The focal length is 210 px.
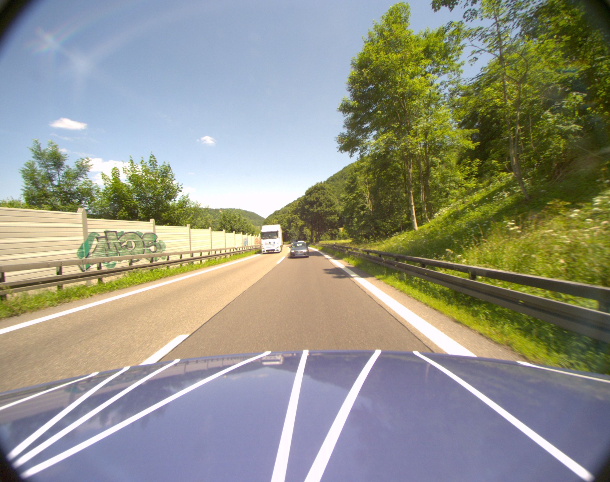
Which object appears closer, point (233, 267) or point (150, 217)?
point (233, 267)

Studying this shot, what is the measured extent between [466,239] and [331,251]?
15010 mm

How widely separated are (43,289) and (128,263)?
10.1ft

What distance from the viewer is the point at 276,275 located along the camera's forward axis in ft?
34.4

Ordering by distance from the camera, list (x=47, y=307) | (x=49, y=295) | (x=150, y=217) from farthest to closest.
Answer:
(x=150, y=217)
(x=49, y=295)
(x=47, y=307)

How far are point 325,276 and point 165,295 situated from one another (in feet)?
20.0

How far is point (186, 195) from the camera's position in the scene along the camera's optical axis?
17192mm

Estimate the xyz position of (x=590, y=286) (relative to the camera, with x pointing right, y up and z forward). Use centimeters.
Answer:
(436, -66, 328)

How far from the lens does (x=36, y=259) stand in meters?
7.18

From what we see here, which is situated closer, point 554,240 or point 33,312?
point 554,240

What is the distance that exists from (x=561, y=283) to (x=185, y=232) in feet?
60.3

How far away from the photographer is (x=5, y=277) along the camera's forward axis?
5423 millimetres

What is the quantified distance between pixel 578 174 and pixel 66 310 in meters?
17.4

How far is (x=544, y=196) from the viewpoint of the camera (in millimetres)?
7082

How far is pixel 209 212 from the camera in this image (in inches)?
1063

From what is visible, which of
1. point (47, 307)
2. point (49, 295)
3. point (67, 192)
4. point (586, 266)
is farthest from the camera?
point (67, 192)

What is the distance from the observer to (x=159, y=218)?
53.7ft

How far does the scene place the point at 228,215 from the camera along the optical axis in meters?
38.2

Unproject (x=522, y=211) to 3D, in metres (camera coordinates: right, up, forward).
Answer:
(8.29, 1.22, 8.21)

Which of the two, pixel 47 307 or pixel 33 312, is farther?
pixel 47 307

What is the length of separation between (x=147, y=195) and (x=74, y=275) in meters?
8.20

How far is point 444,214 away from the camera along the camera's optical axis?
1884 cm

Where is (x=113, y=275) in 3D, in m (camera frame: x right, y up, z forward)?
(-7.43, -1.24, 8.26)
